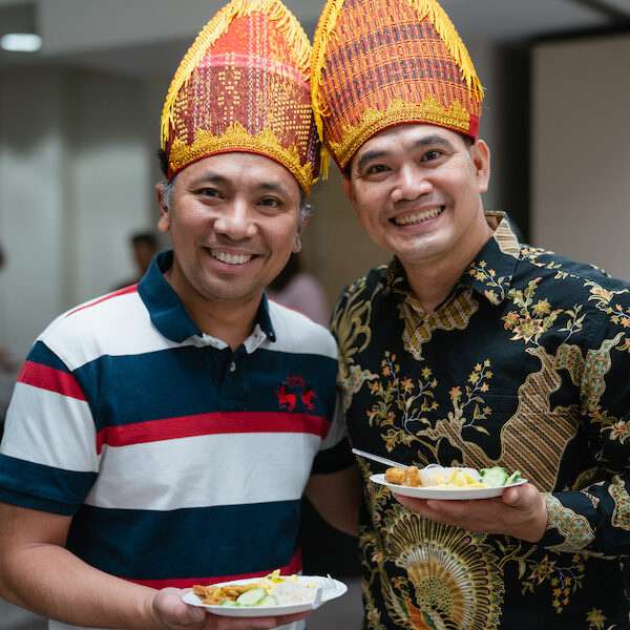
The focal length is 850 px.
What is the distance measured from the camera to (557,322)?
4.66ft

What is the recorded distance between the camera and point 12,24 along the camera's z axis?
19.2ft

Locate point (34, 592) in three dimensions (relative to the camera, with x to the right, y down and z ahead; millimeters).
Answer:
(-467, 462, 1421)

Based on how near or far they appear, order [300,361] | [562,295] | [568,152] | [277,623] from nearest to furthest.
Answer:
[277,623]
[562,295]
[300,361]
[568,152]

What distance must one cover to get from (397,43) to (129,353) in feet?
2.43

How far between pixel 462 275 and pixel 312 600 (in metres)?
0.64

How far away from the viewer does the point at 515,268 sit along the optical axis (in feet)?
4.95

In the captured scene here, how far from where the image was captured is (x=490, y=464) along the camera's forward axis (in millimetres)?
1463

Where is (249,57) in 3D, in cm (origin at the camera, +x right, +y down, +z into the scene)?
(-12, -48, 158)

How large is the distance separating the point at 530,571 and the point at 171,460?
25.2 inches

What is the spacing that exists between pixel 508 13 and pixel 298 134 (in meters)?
3.41

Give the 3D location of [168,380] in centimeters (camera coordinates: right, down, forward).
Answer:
(-26, 12, 153)

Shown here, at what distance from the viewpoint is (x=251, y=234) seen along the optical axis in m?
1.50

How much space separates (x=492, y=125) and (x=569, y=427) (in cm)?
411

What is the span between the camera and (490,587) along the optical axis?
145 cm

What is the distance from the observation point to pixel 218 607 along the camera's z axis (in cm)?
114

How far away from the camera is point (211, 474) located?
1524mm

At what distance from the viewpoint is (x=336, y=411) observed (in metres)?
1.76

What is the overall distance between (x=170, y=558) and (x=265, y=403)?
33cm

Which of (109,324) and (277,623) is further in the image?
(109,324)

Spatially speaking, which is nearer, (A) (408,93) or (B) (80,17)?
(A) (408,93)

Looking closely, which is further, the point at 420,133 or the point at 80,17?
the point at 80,17

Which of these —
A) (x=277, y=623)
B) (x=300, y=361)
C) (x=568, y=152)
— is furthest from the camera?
(x=568, y=152)
